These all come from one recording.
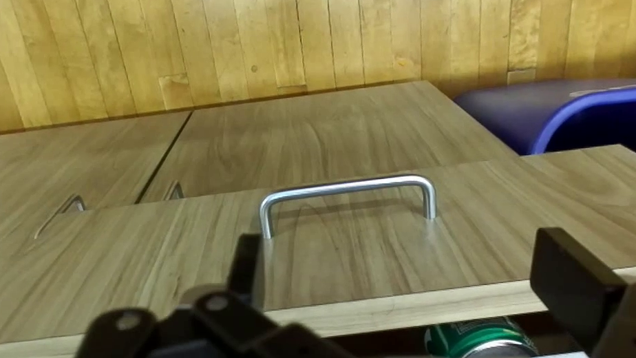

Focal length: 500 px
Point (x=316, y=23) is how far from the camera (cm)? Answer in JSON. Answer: {"result_cm": 98.1}
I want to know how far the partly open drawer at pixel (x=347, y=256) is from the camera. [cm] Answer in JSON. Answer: {"result_cm": 30.3}
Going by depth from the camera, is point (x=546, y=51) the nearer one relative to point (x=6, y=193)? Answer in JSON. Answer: {"result": false}
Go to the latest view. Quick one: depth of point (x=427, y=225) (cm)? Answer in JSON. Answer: {"result_cm": 32.9}
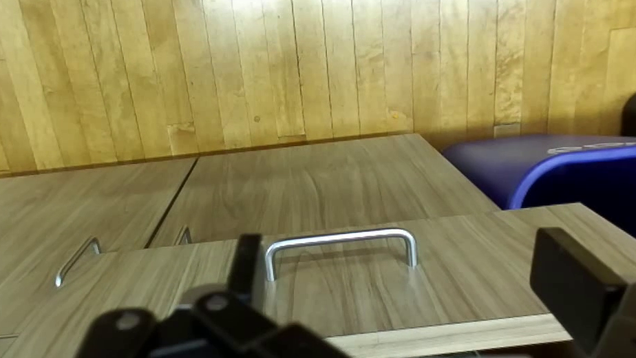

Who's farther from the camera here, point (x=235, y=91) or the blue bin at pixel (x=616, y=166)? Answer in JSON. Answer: {"result": "point (x=235, y=91)"}
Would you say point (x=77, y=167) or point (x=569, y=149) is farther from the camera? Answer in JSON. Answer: {"result": "point (x=77, y=167)"}
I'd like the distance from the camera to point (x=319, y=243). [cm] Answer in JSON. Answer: {"result_cm": 38.6}
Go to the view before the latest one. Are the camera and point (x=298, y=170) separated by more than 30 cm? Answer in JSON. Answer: {"result": true}
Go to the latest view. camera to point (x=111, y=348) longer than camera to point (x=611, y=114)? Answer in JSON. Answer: {"result": false}
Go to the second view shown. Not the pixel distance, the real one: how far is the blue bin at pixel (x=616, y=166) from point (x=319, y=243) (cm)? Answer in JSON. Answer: {"result_cm": 49.0}
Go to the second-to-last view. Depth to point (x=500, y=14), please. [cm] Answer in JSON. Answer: {"result_cm": 100.2}
